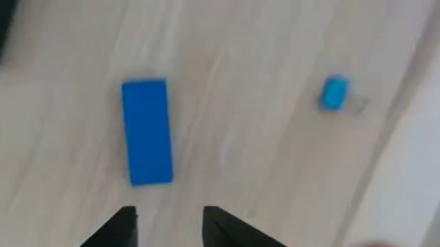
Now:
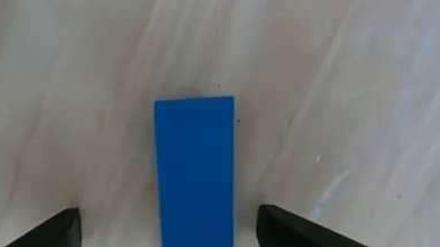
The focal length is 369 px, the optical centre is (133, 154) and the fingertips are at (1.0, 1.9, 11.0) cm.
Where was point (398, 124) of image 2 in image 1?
[260, 99]
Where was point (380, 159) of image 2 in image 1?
[253, 121]
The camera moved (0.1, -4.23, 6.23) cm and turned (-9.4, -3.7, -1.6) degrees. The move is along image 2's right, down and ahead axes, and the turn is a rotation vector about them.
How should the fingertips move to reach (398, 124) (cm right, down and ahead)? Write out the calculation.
Same point in image 1: (260, 99)
Lens distortion: small
Corrected for the turn = (260, 99) rotated by (9.4, 3.7, 1.6) degrees = (295, 37)
Shift in x = 295 - 398 = -103 px
Pixels from centre = 295 - 133 = 162 px
Depth = (focal length × move right - pixels from centre × move ahead) / shift = (369 × 0.1 - 162 × 6.23) / (-103) = (36.9 - 1009.26) / (-103) = -972.36 / (-103) = 9.4 cm
Right of the camera = (x - centre x) × depth / focal length = (398 - 133) × 9.4 / 369 = 6.8 cm
Down from the camera = (y - centre y) × depth / focal length = (124 - 154) × 9.4 / 369 = -0.8 cm
From the fingertips = (right, down, depth) - fingertips = (6.8, -0.8, 9.4) - (1.0, 1.9, 11.0) = (5.8, -2.7, -1.6) cm
Would closing now pinch that exact spot? no
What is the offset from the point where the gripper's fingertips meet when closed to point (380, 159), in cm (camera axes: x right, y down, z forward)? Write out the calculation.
Same point in image 1: (253, 121)
Lens distortion: small
Corrected for the turn = (253, 121) rotated by (9.4, 3.7, 1.6) degrees = (286, 61)
Shift in y = 61 - 159 = -98 px
Pixels from centre = 61 - 154 = -93 px
Depth = (focal length × move down - pixels from centre × move ahead) / shift = (369 × (-4.23) - (-93) × 6.23) / (-98) = (-1560.87 - (-579.39)) / (-98) = -981.48 / (-98) = 10.0 cm
Right of the camera = (x - centre x) × depth / focal length = (380 - 133) × 10.0 / 369 = 6.7 cm
Down from the camera = (y - centre y) × depth / focal length = (159 - 154) × 10.0 / 369 = 0.1 cm
From the fingertips = (right, down, depth) - fingertips = (6.7, 0.1, 10.0) - (1.0, 1.9, 11.0) = (5.7, -1.8, -1.0) cm
Would closing now pinch that exact spot? no
